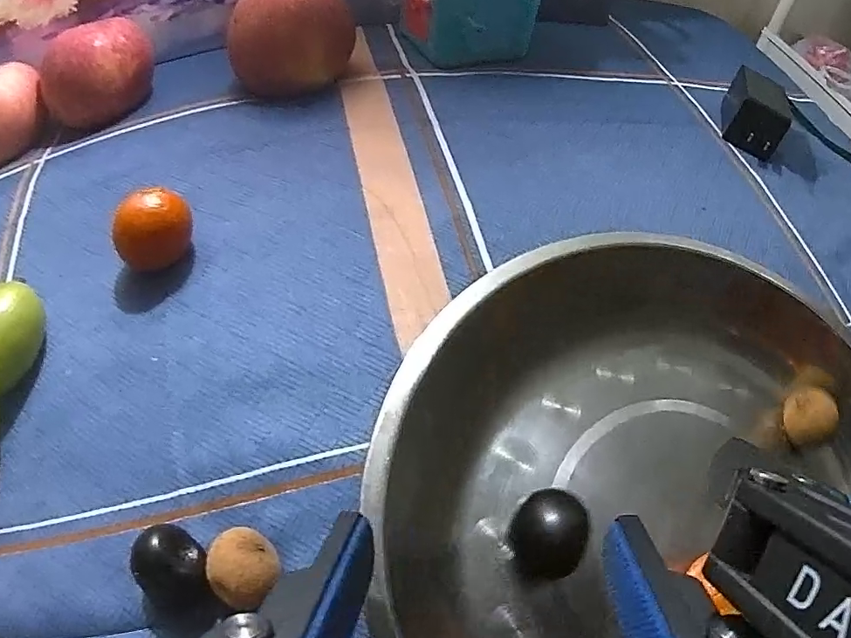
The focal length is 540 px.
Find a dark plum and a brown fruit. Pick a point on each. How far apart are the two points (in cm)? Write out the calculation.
Dark plum: pixel (549, 534), depth ≈ 15.7 cm
Brown fruit: pixel (245, 565), depth ≈ 13.8 cm
Gap across the image ≈ 8.9 cm
Depth gap = 15.7 − 13.8 = 1.9 cm
Straight-line distance = √(gap across the image² + depth gap²) = √(8.9² + 1.9²) = 9.1 cm
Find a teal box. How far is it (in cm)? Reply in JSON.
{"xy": [470, 0], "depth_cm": 25.5}
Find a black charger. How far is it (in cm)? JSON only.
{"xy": [756, 113], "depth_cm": 28.2}
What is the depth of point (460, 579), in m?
0.162
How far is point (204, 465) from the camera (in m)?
0.166
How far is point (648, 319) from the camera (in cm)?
21.4
